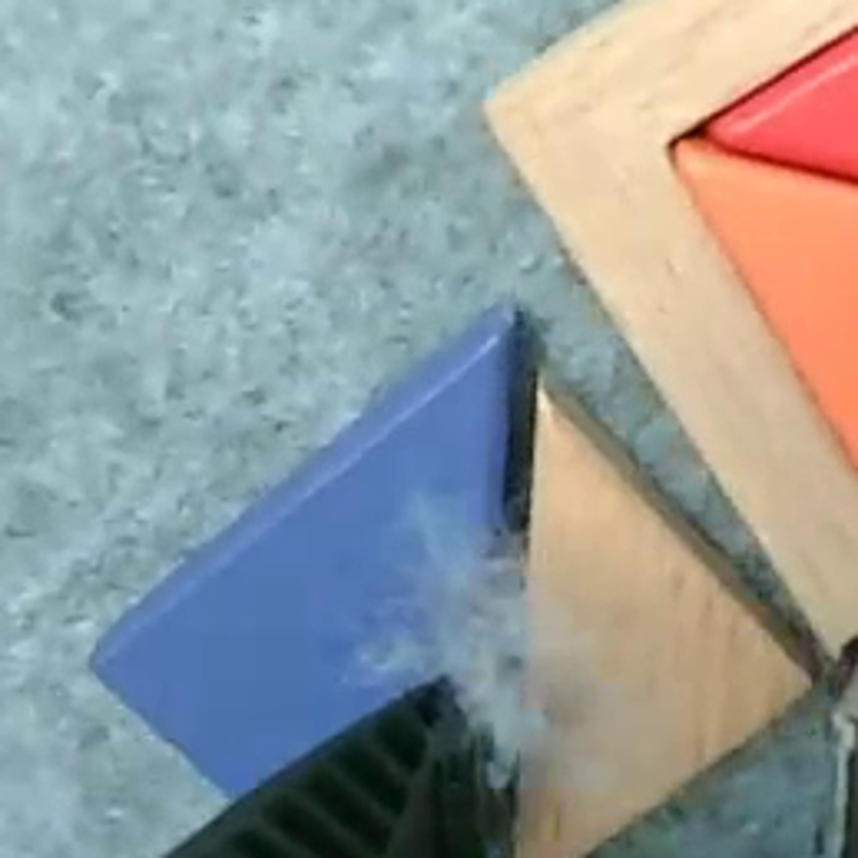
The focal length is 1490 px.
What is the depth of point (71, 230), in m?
0.112
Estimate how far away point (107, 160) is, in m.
0.110
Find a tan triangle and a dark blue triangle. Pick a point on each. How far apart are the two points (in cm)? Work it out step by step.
Tan triangle: pixel (664, 667), depth ≈ 12.2 cm
Dark blue triangle: pixel (289, 627), depth ≈ 12.1 cm
Offset in the image plane ≈ 3.0 cm
Depth offset = 12.2 − 12.1 = 0.1 cm
Distance = √(offset in the image plane² + depth offset²) = √(3.0² + 0.1²) = 3.0 cm
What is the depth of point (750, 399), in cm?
11.3
